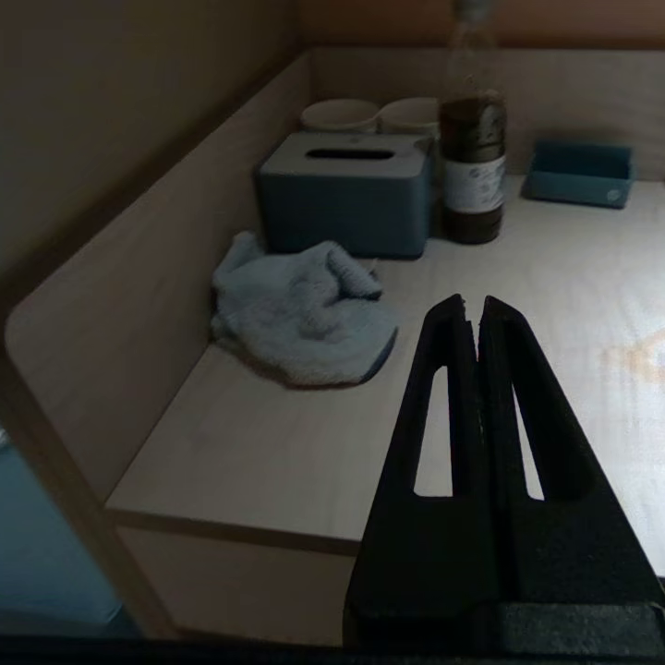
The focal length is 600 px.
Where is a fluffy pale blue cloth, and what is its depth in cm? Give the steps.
Location: (304, 320)
Edges: (216, 302), (396, 323)
Apparent span = √((396 - 216)² + (323 - 302)²) = 181 px
Actual span ≈ 15.0 cm
Depth = focal length · actual span / apparent span = 600 · 15.0 / 181 = 49.7 cm
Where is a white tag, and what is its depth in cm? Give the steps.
Location: (473, 190)
Edges: (444, 185), (501, 185)
Apparent span = 501 - 444 = 57 px
Actual span ≈ 5.5 cm
Depth = focal length · actual span / apparent span = 600 · 5.5 / 57 = 57.9 cm
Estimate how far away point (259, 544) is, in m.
0.382
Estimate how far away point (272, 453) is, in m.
0.419
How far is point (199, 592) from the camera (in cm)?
43.2
